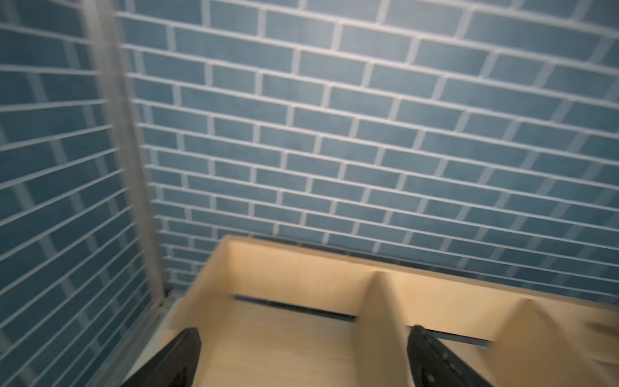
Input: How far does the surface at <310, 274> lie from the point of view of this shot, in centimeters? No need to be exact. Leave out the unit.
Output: 29
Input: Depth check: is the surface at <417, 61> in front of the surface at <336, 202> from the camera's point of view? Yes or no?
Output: yes
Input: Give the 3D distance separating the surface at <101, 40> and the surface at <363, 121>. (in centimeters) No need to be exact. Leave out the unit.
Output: 47
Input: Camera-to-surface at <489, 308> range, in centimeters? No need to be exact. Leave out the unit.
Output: 30
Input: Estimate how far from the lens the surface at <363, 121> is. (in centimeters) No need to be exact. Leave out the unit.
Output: 41
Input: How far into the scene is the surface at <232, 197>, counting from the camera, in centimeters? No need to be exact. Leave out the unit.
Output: 50
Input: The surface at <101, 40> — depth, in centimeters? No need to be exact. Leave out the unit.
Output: 36
